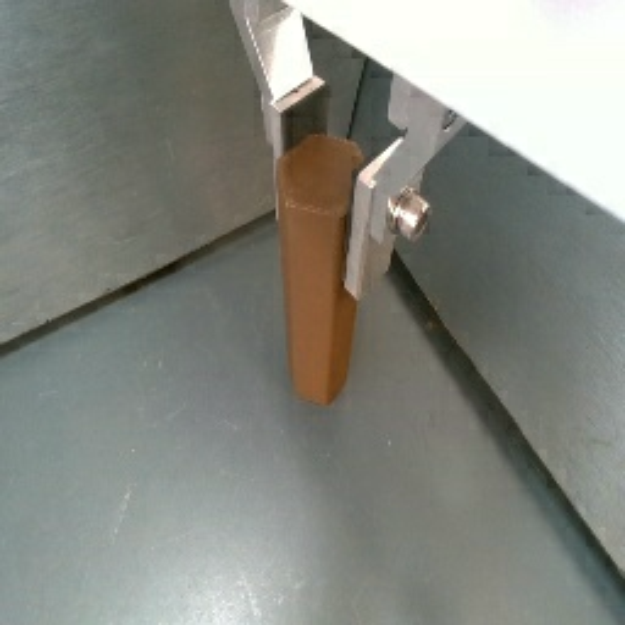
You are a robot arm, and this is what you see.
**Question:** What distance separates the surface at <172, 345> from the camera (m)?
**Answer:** around 0.214 metres

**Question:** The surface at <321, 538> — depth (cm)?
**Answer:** around 17.1 centimetres

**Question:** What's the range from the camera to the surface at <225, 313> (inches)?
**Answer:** around 8.8 inches

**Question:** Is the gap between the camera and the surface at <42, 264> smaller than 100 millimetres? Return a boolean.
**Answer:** false

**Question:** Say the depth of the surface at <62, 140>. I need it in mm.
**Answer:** around 200 millimetres

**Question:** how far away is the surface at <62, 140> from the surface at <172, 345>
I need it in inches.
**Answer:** around 3.9 inches

